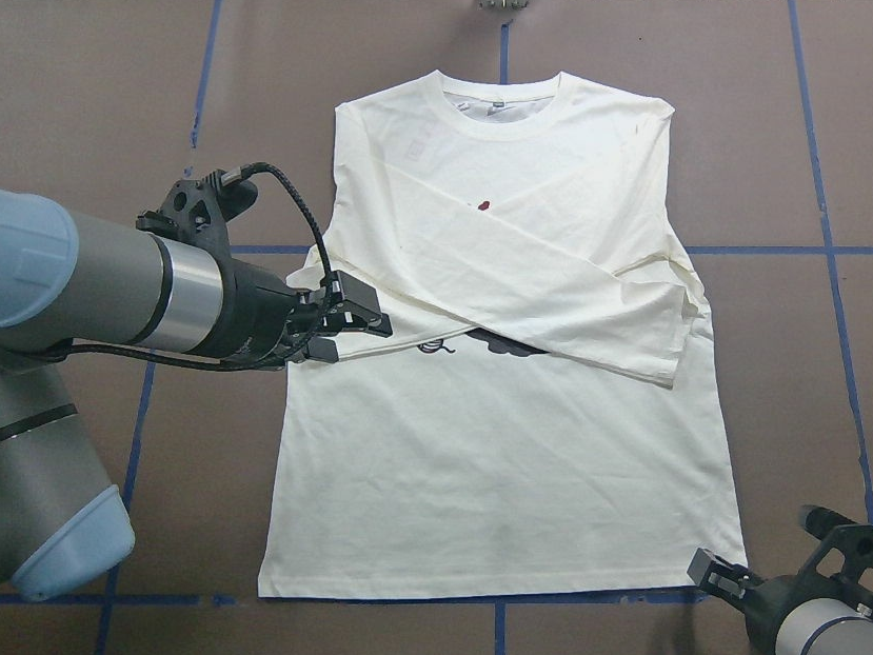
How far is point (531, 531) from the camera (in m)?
0.78
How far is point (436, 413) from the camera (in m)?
0.82
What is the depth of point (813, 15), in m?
1.03
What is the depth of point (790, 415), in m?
0.83
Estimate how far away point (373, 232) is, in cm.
88.6
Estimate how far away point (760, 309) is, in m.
0.88
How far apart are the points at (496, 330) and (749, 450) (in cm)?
31.4
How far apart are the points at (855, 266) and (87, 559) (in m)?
0.84
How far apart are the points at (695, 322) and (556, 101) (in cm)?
35.2
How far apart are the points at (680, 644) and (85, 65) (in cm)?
103.3
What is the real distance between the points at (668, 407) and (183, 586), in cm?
54.7
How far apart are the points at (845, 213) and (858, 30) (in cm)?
29.6
